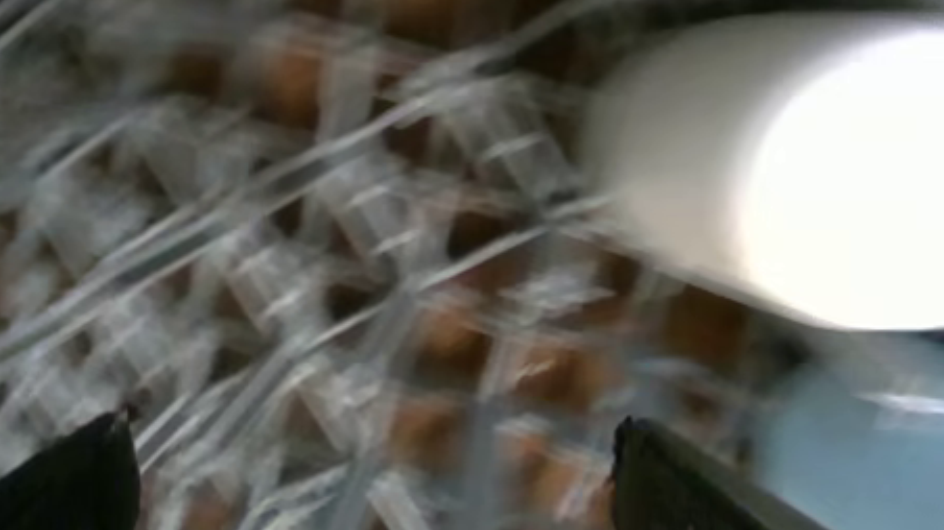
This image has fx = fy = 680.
Please estimate the fingertips' distance from the grey rack @ x=237, y=247. I need it in mm.
166
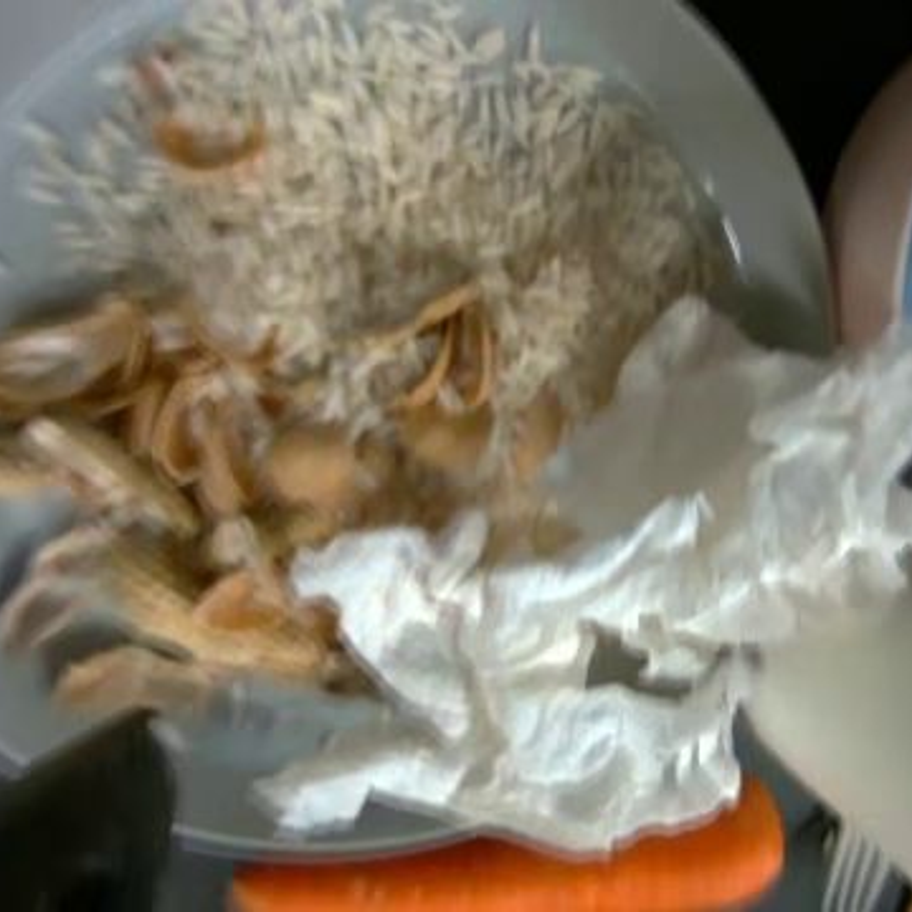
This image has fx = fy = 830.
Please estimate the fingertips' distance from the rice @ x=383, y=231. I need it in mm.
98
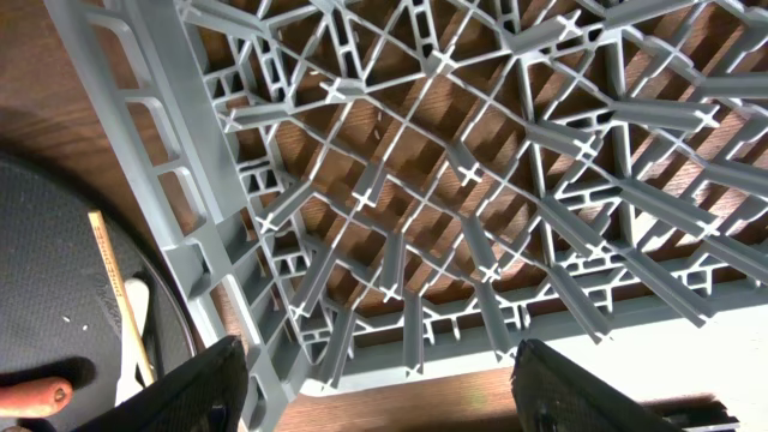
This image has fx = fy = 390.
Please estimate the fingertips' distance from the rack @ x=216, y=205. I need it in mm.
182
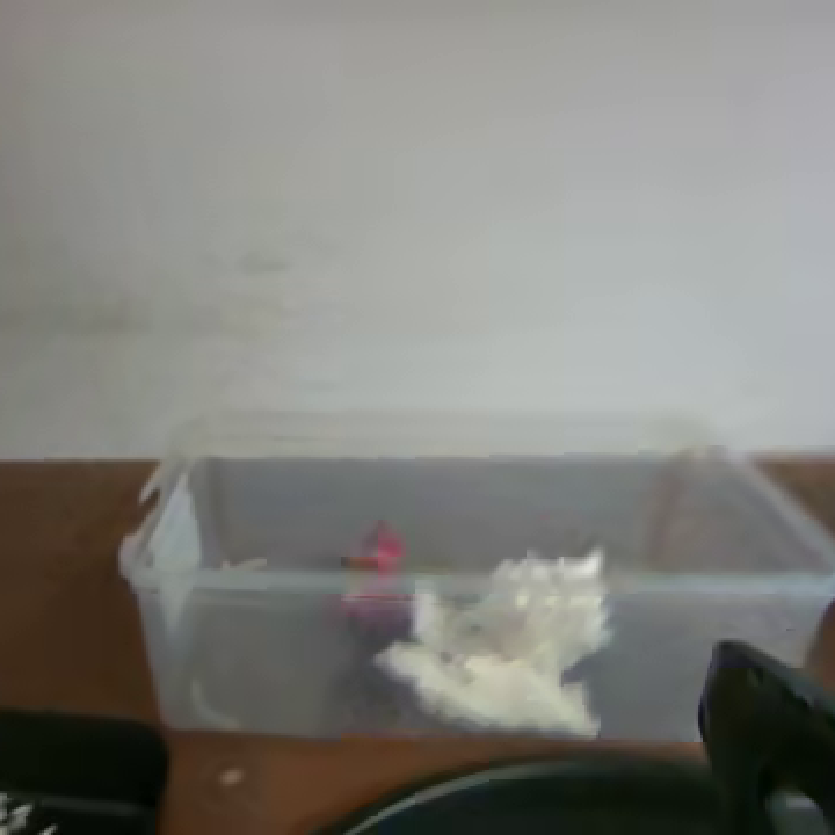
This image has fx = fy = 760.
Please estimate the fingertips' distance from the tub @ x=272, y=606. I need it in mm.
232
